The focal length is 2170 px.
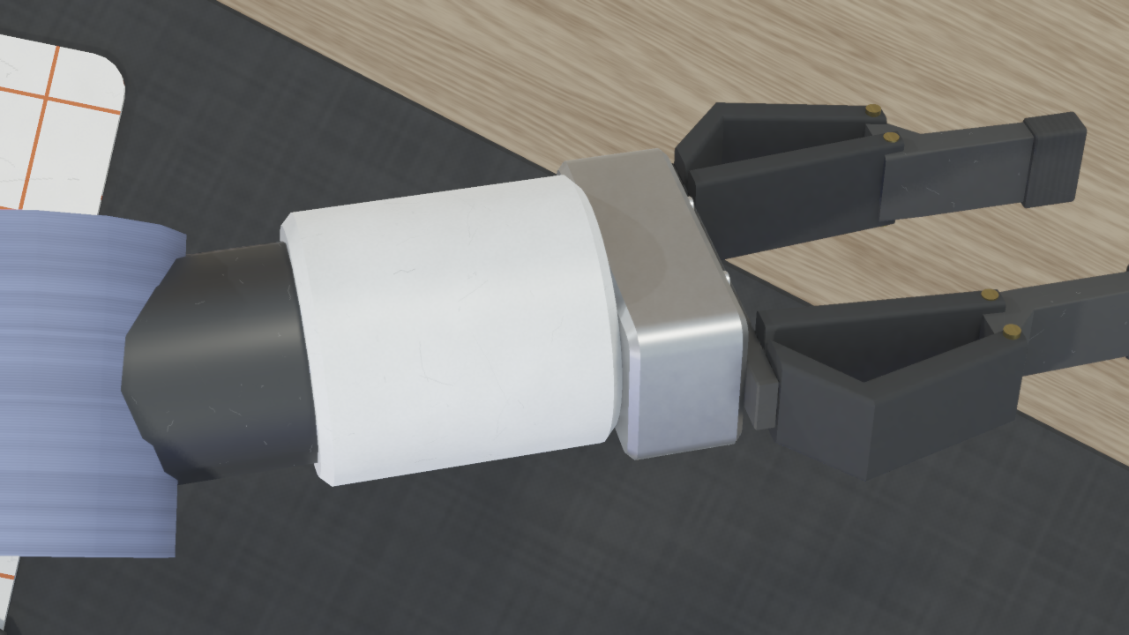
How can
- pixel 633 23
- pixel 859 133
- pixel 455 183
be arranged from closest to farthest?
pixel 859 133 → pixel 455 183 → pixel 633 23

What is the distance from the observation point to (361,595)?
0.788 meters

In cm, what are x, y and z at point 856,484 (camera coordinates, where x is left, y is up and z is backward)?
(-10.7, -6.1, -79.7)

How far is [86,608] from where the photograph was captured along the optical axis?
2.573ft

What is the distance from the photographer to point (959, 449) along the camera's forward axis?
0.800m

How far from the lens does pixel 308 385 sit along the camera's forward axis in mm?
545

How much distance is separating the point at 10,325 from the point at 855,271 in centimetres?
115.6

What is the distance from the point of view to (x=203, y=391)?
1.771ft

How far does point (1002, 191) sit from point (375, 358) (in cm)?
20.7

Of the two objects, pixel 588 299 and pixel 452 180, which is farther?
pixel 452 180

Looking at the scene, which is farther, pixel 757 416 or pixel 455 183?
pixel 455 183

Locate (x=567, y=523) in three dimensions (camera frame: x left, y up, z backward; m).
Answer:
(-0.001, -0.075, -0.793)

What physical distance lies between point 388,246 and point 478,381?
41 millimetres

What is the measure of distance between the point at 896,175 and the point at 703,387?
10.9 cm

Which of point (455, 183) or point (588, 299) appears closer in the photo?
point (588, 299)

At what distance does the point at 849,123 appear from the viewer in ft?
2.081

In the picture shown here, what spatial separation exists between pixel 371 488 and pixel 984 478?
0.737 feet

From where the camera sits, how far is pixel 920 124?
1638mm

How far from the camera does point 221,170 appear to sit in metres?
0.802

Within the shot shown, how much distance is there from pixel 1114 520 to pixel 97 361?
419 mm

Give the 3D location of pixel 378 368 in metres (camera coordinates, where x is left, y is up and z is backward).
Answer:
(0.046, -0.013, -0.541)

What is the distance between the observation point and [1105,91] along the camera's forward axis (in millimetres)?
1645

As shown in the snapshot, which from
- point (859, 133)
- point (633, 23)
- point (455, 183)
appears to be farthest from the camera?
point (633, 23)
